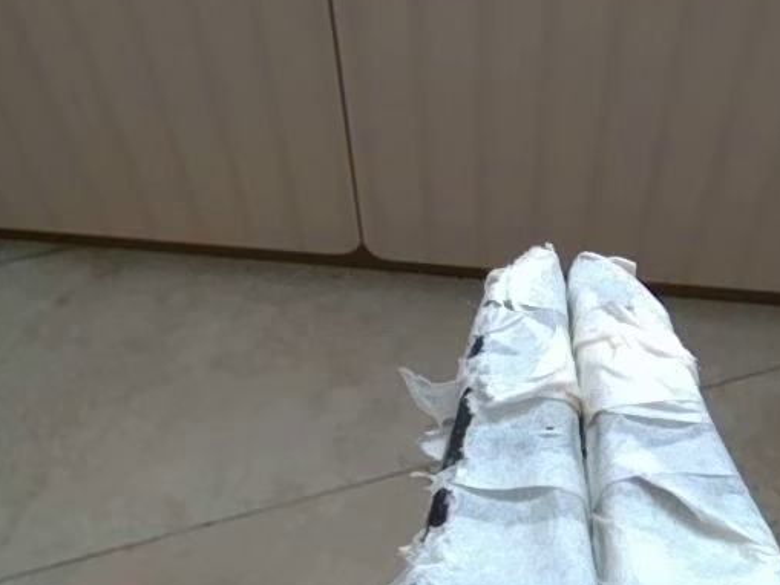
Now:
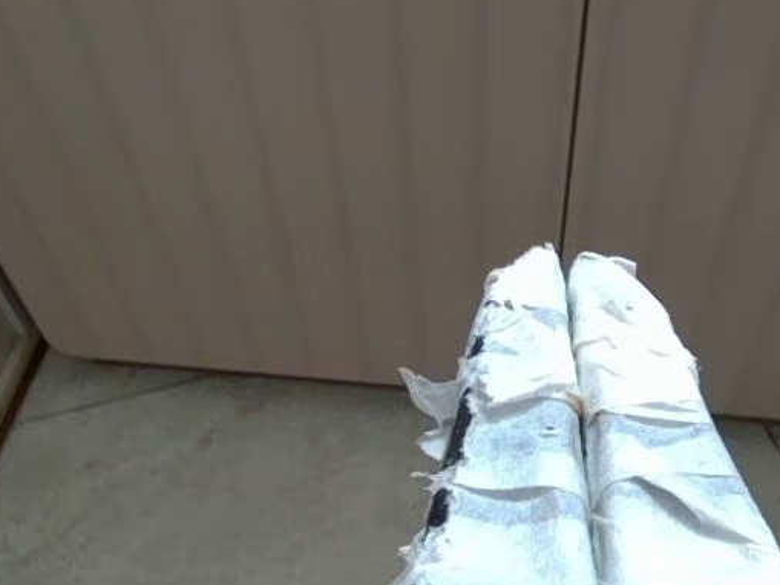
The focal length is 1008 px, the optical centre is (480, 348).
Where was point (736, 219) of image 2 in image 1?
[486, 64]
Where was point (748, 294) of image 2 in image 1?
[516, 143]
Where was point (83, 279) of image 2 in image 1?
out of view
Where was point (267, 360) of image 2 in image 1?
[114, 224]
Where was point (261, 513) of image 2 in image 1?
[106, 361]
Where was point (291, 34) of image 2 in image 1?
out of view
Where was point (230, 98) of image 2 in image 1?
out of view
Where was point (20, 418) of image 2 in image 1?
out of view
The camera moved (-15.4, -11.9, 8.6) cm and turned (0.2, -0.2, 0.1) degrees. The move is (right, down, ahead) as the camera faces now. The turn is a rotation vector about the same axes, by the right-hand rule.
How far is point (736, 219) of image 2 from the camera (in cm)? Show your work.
In image 1: (486, 64)
Lens distortion: small
With the camera's turn undone = (486, 64) rotated by (-0.2, 0.2, -0.1) degrees = (489, 68)
Disparity in x = 489 - 736 = -247 px
Pixels from centre = 489 - 480 = 9 px
Depth = (focal length × move right - pixels from centre × move ahead) / disparity = (1008 × (-15.4) - 9 × 8.6) / (-247) = (-15523.2 - 77.4) / (-247) = -15600.6 / (-247) = 63.2 cm
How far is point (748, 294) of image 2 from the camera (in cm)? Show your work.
In image 1: (516, 143)
Lens distortion: small
With the camera's turn undone = (516, 143) rotated by (-0.2, 0.2, -0.1) degrees = (519, 147)
Disparity in x = 519 - 748 = -229 px
Pixels from centre = 519 - 480 = 39 px
Depth = (focal length × move right - pixels from centre × move ahead) / disparity = (1008 × (-15.4) - 39 × 8.6) / (-229) = (-15523.2 - 335.4) / (-229) = -15858.6 / (-229) = 69.3 cm
